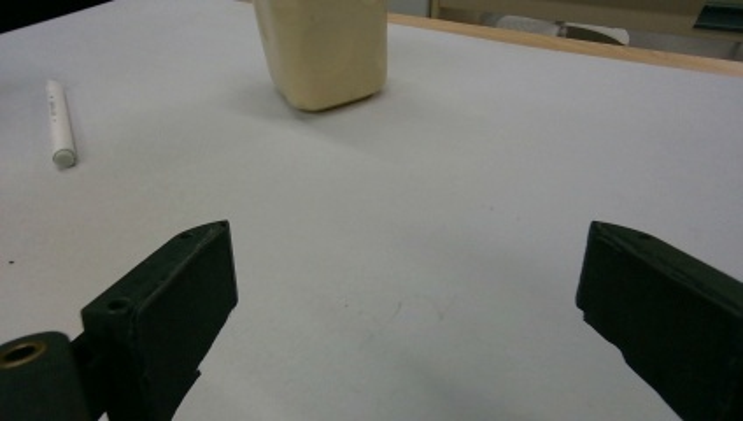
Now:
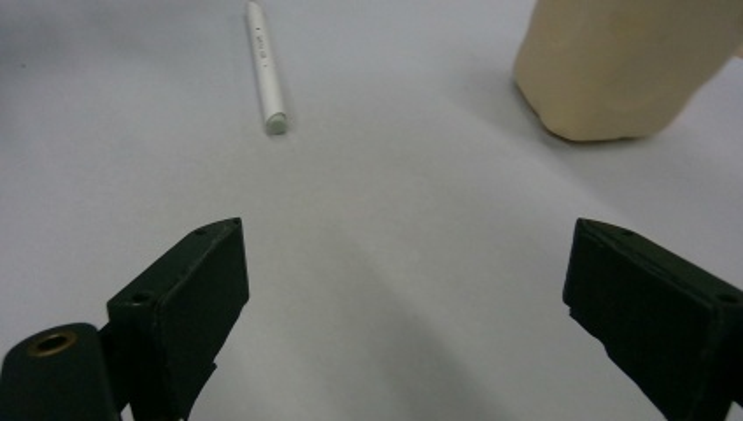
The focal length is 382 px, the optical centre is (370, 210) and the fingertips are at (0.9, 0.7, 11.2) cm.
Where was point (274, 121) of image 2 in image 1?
[59, 156]
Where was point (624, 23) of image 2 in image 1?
[282, 11]
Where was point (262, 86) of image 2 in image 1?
[52, 134]
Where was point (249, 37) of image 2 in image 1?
[46, 104]
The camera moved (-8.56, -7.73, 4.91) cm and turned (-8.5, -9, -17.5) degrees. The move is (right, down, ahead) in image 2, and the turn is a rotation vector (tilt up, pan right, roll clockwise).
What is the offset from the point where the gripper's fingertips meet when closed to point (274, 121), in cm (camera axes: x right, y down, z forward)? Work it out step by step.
Match in image 1: (59, 156)
Lens distortion: small
Corrected for the turn = (59, 156) rotated by (8.5, 9, 17.5) degrees = (172, 27)
Shift in x = 172 − 274 = -102 px
Pixels from centre = 172 − 370 = -198 px
Depth = (focal length × move right − pixels from centre × move ahead) ÷ shift = (382 × (-8.56) − (-198) × 4.91) ÷ (-102) = (-3269.92 − (-972.18)) ÷ (-102) = -2297.74 ÷ (-102) = 22.5 cm
Right of the camera = (x − centre x) × depth ÷ focal length = (274 − 370) × 22.5 ÷ 382 = -5.7 cm
Down from the camera = (y − centre y) × depth ÷ focal length = (121 − 210) × 22.5 ÷ 382 = -5.2 cm
From the fingertips = (right, down, depth) − fingertips = (-5.7, -5.2, 22.5) − (0.9, 0.7, 11.2) = (-6.6, -5.9, 11.3) cm
Would the fingertips close on that exact spot? no
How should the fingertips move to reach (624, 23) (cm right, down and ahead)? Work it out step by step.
Match in image 1: (282, 11)
Lens distortion: small
Corrected for the turn = (282, 11) rotated by (8.5, 9, 17.5) degrees = (415, -74)
Shift in x = 415 − 624 = -209 px
Pixels from centre = 415 − 370 = 45 px
Depth = (focal length × move right − pixels from centre × move ahead) ÷ shift = (382 × (-8.56) − 45 × 4.91) ÷ (-209) = (-3269.92 − 220.95) ÷ (-209) = -3490.87 ÷ (-209) = 16.7 cm
Right of the camera = (x − centre x) × depth ÷ focal length = (624 − 370) × 16.7 ÷ 382 = 11.1 cm
Down from the camera = (y − centre y) × depth ÷ focal length = (23 − 210) × 16.7 ÷ 382 = -8.2 cm
From the fingertips = (right, down, depth) − fingertips = (11.1, -8.2, 16.7) − (0.9, 0.7, 11.2) = (10.2, -8.9, 5.5) cm
Would the fingertips close on that exact spot? no
